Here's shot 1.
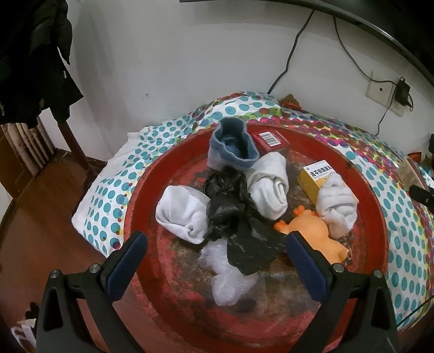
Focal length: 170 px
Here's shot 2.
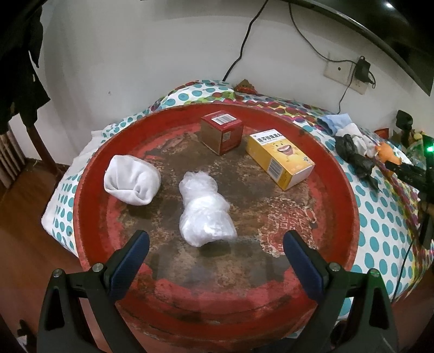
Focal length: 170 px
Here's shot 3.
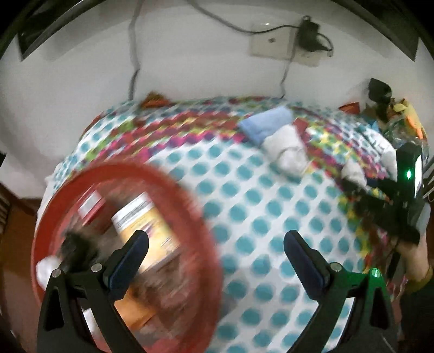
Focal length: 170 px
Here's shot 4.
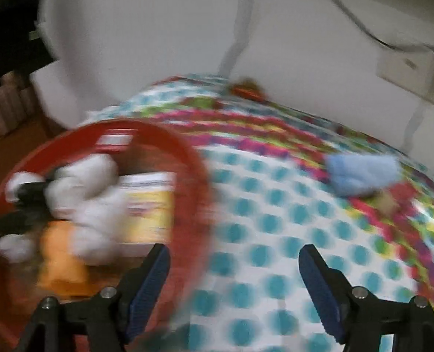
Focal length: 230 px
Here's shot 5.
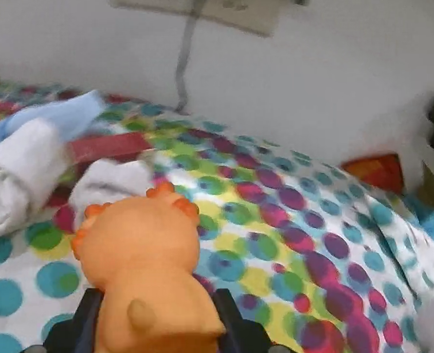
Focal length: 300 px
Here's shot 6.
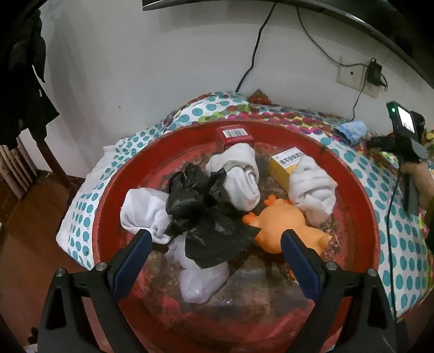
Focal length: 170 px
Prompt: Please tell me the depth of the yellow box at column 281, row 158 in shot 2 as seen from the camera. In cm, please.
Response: approximately 19.4 centimeters

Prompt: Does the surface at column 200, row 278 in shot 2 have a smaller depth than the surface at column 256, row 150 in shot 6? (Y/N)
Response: Y

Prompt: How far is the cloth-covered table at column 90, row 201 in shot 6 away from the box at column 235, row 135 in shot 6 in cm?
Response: approximately 38.1 centimeters

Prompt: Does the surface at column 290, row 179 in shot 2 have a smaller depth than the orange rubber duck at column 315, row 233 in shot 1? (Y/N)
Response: N

